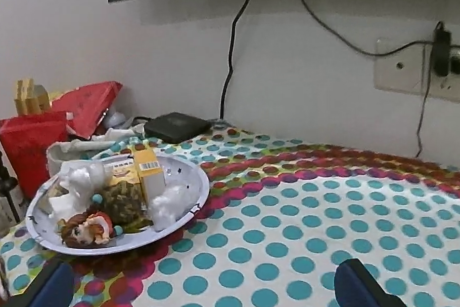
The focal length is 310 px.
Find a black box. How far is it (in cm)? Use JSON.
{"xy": [178, 124], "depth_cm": 64.5}
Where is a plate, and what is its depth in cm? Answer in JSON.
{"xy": [198, 182], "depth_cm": 43.2}
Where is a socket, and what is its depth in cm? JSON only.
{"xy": [423, 66], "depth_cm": 39.7}
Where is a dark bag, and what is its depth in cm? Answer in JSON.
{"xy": [125, 202], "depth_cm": 36.5}
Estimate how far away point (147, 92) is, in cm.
74.7
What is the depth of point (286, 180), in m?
0.451
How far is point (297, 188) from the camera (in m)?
0.429
